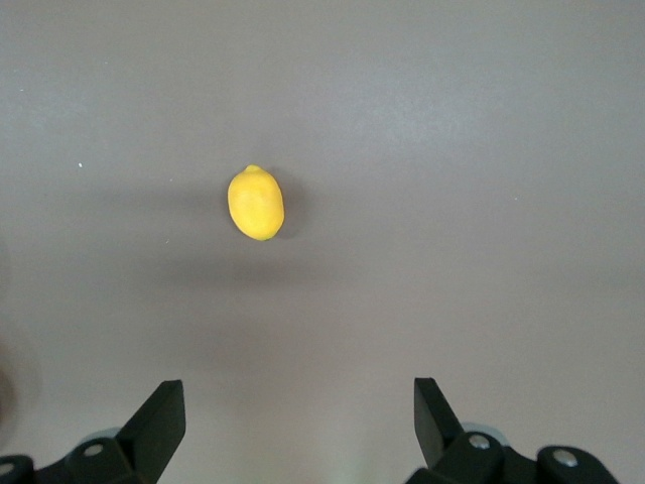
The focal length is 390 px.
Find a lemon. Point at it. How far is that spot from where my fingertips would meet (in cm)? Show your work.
Where the fingertips would meet: pixel (299, 385), depth ≈ 16.4 cm
Lemon: pixel (256, 207), depth ≈ 45.0 cm
Forward = object depth − fingertip depth = 45.0 − 16.4 = 28.6 cm
Right of the fingertips ≈ -6.8 cm
Down from the fingertips ≈ -10.2 cm
Distance = √(forward² + right² + down²) = √(28.6² + (-6.8)² + (-10.2)²) = 31.1 cm
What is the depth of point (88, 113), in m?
0.49
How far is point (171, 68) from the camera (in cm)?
47.1
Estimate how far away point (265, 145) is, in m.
0.49
